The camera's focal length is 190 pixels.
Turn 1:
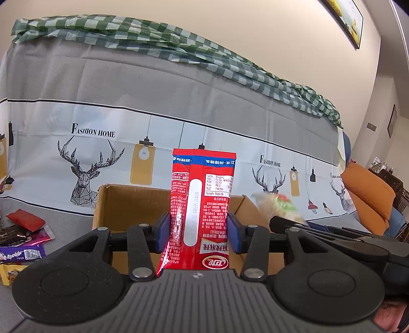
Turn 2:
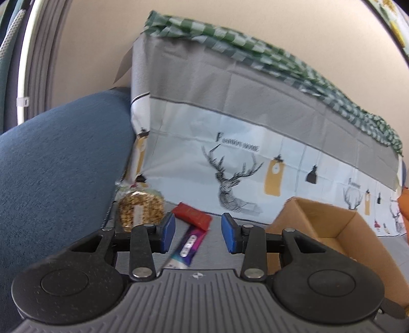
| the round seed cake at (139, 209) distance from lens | 29 cm |
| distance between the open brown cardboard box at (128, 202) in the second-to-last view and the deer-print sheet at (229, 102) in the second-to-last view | 46 cm |
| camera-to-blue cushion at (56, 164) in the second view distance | 16 cm |
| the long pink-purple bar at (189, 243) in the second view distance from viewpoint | 32 cm |
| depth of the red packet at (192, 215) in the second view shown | 38 cm |
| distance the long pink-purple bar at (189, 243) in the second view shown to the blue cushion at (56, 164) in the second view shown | 25 cm |
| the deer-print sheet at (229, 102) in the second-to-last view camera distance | 59 cm |
